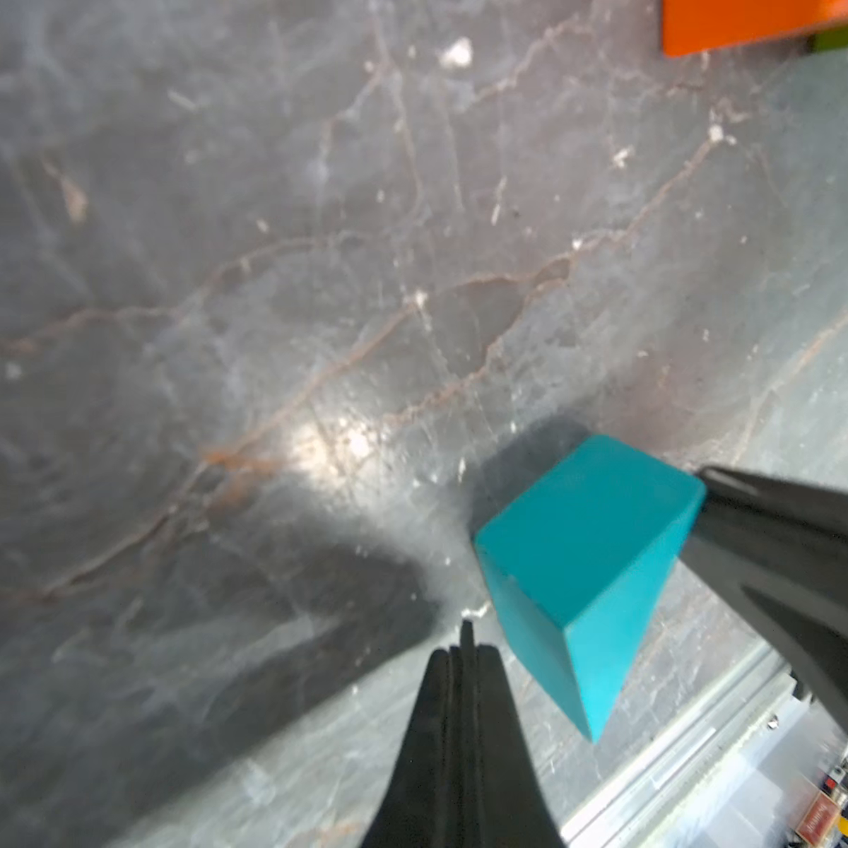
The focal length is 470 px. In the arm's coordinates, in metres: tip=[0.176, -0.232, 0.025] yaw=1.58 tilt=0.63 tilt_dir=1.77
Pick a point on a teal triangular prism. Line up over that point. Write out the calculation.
Teal triangular prism: at (573, 573)
Going straight down, the gripper lands at: (426, 640)
Offset right in the picture ≈ 0.019 m
Offset up in the picture ≈ 0.022 m
Picture right, in the arm's axes = (cos(yaw), sin(yaw)) = (cos(1.58), sin(1.58)) = (-0.009, 1.000)
Picture up, in the arm's axes = (-sin(yaw), cos(yaw)) = (-1.000, -0.009)
Move = offset right × picture right + offset up × picture up = 0.019 × (-0.009, 1.000) + 0.022 × (-1.000, -0.009) = (-0.022, 0.019) m
Target = tip + move = (0.176, -0.232) + (-0.022, 0.019) = (0.154, -0.213) m
Distance to move = √((-0.022)² + 0.019²) = 0.029 m
Already lined up (within 0.02 m)? 0.029 ≥ 0.02, so no
